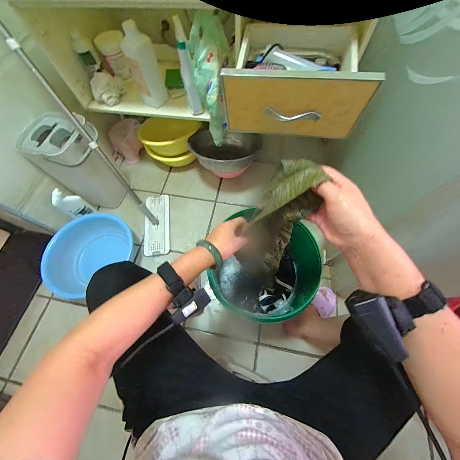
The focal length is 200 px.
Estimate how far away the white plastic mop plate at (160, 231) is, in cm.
97.9
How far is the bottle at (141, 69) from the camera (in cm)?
70.9
